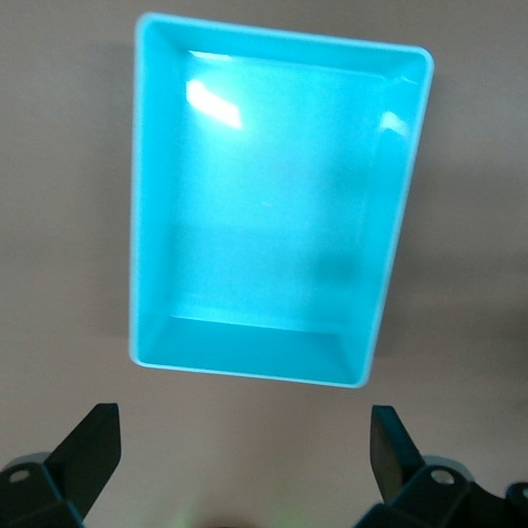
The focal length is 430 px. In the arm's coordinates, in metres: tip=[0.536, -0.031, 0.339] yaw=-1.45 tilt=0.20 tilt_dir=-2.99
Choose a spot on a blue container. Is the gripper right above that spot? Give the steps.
Blue container: pixel (276, 136)
Spot straight below the gripper: (260, 239)
Gap right in the image ≈ 0.021 m
Gap up in the image ≈ 0.113 m
Image right, in the arm's axes = (cos(yaw), sin(yaw)) = (cos(-1.45), sin(-1.45)) = (0.121, -0.993)
Image up, in the arm's axes = (-sin(yaw), cos(yaw)) = (0.993, 0.121)
Move = gap right × image right + gap up × image up = 0.021 × (0.121, -0.993) + 0.113 × (0.993, 0.121) = (0.115, -0.007) m
Target = tip + move = (0.536, -0.031) + (0.115, -0.007) = (0.651, -0.038) m
Distance to move = √(0.115² + (-0.007)²) = 0.115 m
Lined up (within 0.02 m)? 0.115 ≥ 0.02, so no
